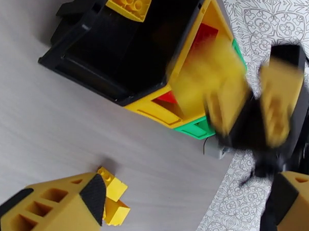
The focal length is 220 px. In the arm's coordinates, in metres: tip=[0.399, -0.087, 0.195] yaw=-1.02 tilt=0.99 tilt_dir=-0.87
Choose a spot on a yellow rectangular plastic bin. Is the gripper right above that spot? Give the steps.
Yellow rectangular plastic bin: pixel (149, 110)
Going straight down, the gripper lands at: (35, 98)
Error right in the image ≈ 0.128 m
Error up in the image ≈ -0.049 m
Image right, in the arm's axes = (cos(yaw), sin(yaw)) = (cos(-1.02), sin(-1.02)) = (0.523, -0.852)
Image up, in the arm's axes = (-sin(yaw), cos(yaw)) = (0.852, 0.523)
Move = error right × image right + error up × image up = 0.128 × (0.523, -0.852) + (-0.049) × (0.852, 0.523) = (0.025, -0.135) m
Goal = tip + move = (0.399, -0.087) + (0.025, -0.135) = (0.424, -0.222) m
Length of the move = √(0.025² + (-0.135)²) = 0.137 m
Lined up (within 0.02 m)? 0.137 ≥ 0.02, so no
